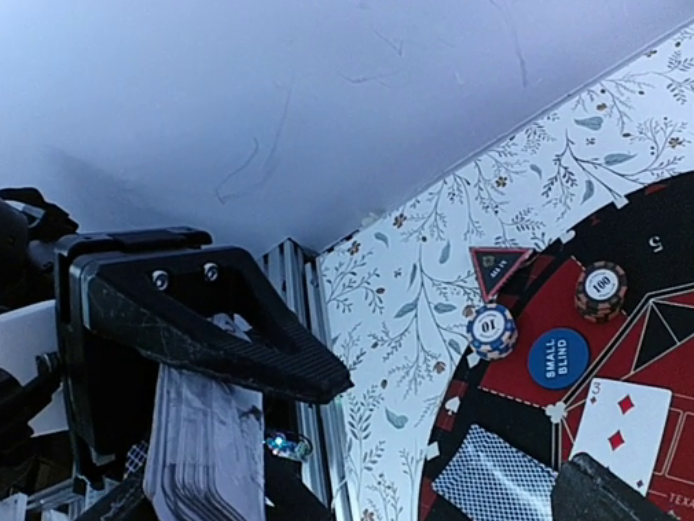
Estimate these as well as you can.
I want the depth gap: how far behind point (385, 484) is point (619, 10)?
By about 7.0 centimetres.
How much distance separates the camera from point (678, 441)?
The depth is 23.9 centimetres.
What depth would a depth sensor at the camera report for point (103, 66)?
Roughly 42.8 centimetres from the viewpoint.
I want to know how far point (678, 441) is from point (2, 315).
They're about 36.4 centimetres apart.
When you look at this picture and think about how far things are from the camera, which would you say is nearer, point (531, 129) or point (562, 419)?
Point (562, 419) is closer to the camera.
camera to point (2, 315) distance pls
About 12.5 centimetres from the camera.
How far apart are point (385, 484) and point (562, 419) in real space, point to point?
That's roughly 15.6 centimetres.
